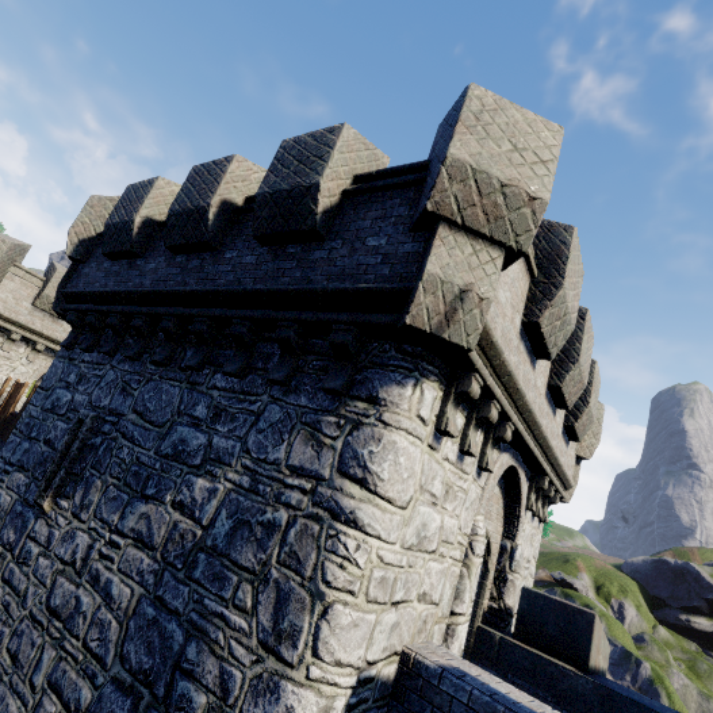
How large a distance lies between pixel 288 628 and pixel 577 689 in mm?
5810

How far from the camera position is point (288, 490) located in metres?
5.32

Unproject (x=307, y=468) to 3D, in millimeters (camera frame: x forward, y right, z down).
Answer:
(5323, -599, 1382)

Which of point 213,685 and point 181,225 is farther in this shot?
point 181,225

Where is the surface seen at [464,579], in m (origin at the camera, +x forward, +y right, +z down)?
(6.82, 1.70, 3.50)

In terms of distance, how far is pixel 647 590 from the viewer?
63431 mm

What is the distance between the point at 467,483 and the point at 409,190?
176 inches

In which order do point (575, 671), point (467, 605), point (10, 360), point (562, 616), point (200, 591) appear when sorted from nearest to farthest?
point (200, 591), point (467, 605), point (575, 671), point (562, 616), point (10, 360)

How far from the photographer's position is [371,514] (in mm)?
4769

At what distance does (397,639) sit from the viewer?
5.23 metres

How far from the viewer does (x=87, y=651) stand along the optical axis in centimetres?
579

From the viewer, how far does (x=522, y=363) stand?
7.02 m

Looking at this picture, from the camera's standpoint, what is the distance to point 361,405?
17.5 ft

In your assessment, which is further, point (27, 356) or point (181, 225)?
point (27, 356)

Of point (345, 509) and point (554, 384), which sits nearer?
point (345, 509)

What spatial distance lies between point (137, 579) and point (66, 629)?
1468mm

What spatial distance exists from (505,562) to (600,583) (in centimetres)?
6674

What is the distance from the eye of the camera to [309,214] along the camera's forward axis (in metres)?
6.21

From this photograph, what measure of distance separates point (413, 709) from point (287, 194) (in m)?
6.89

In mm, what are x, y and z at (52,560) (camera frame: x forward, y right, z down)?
(7014, -5015, 3362)

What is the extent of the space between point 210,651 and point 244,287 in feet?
15.8

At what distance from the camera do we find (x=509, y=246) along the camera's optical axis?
5.21 metres

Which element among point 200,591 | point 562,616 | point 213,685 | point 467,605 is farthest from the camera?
point 562,616
